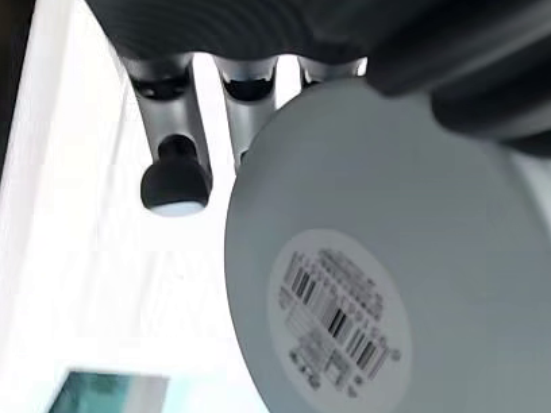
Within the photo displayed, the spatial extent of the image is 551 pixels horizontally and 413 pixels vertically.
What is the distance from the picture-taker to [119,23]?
0.087 meters

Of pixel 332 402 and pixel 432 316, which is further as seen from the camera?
pixel 332 402

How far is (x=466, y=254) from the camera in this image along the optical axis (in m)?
0.067

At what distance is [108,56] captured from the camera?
0.717 m

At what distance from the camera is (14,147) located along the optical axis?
0.486 metres

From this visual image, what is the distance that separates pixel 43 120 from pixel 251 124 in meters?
0.441

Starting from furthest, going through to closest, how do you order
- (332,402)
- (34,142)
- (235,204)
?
(34,142)
(235,204)
(332,402)

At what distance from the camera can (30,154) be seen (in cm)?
49.1

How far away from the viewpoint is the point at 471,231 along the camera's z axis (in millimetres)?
66

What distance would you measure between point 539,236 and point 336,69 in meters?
0.055

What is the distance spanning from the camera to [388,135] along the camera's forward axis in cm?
7.7

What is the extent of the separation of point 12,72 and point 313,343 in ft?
1.752

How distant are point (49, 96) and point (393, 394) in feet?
1.671

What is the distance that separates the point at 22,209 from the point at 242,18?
0.494m

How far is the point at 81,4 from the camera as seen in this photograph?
1.701ft

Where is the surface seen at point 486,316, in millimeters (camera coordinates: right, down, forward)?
(35, 18, 65)

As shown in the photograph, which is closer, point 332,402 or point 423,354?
point 423,354

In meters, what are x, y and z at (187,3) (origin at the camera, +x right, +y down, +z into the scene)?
(-0.014, -0.033, 0.077)

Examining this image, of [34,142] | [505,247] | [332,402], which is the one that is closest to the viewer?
[505,247]

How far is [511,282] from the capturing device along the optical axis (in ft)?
0.203

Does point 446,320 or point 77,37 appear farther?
point 77,37

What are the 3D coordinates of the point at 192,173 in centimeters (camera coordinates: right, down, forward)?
(-2.3, -0.9, 12.4)

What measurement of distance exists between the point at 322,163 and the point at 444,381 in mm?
50
